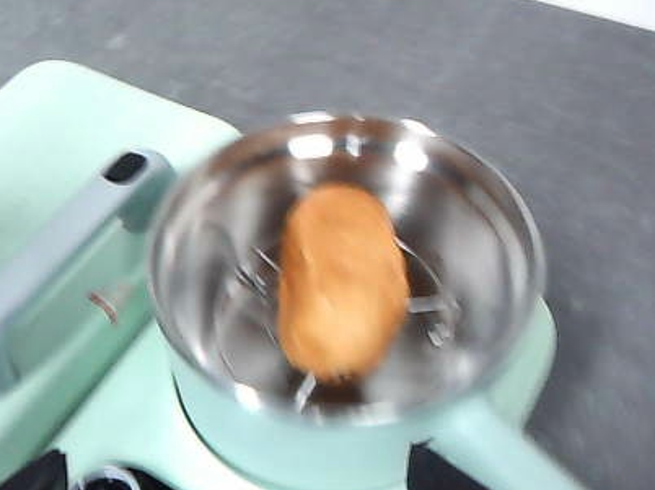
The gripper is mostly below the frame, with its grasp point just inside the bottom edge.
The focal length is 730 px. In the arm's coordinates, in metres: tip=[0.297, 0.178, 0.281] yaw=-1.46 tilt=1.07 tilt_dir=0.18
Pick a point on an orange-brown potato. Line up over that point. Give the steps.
Orange-brown potato: pixel (342, 266)
Spot straight below the gripper: below the picture
Gap right in the picture ≈ 0.030 m
Gap up in the picture ≈ 0.142 m
Picture right, in the arm's axes = (cos(yaw), sin(yaw)) = (cos(-1.46), sin(-1.46)) = (0.111, -0.994)
Picture up, in the arm's axes = (-sin(yaw), cos(yaw)) = (0.994, 0.111)
Move = gap right × picture right + gap up × picture up = 0.030 × (0.111, -0.994) + 0.142 × (0.994, 0.111) = (0.144, -0.014) m
Goal = tip + move = (0.297, 0.178) + (0.144, -0.014) = (0.441, 0.164) m
Distance to move = √(0.144² + (-0.014)²) = 0.145 m
Lined up before the move (within 0.02 m)? 0.145 ≥ 0.02, so no
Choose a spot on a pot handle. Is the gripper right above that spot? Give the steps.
Pot handle: pixel (487, 448)
Spot straight below the gripper: below the picture
Gap right in the picture ≈ 0.074 m
Gap up in the picture ≈ 0.072 m
Picture right, in the arm's axes = (cos(yaw), sin(yaw)) = (cos(-1.46), sin(-1.46)) = (0.111, -0.994)
Picture up, in the arm's axes = (-sin(yaw), cos(yaw)) = (0.994, 0.111)
Move = gap right × picture right + gap up × picture up = 0.074 × (0.111, -0.994) + 0.072 × (0.994, 0.111) = (0.080, -0.066) m
Goal = tip + move = (0.297, 0.178) + (0.080, -0.066) = (0.377, 0.112) m
Distance to move = √(0.080² + (-0.066)²) = 0.104 m
Lined up (within 0.02 m)? 0.104 ≥ 0.02, so no
